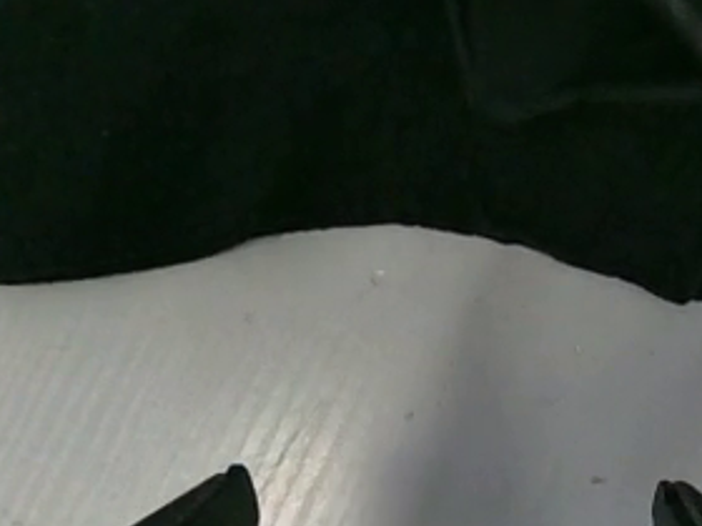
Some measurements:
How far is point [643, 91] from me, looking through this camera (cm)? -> Somewhere near 18.1 centimeters.
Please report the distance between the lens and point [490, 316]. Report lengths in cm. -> Roughly 25.4 centimeters from the viewpoint.
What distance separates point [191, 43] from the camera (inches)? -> It's roughly 10.6 inches from the lens.
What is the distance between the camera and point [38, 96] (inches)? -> Approximately 10.7 inches.
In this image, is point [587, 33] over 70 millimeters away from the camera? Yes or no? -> Yes
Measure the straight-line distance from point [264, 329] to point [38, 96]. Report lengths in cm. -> 8.3 centimeters
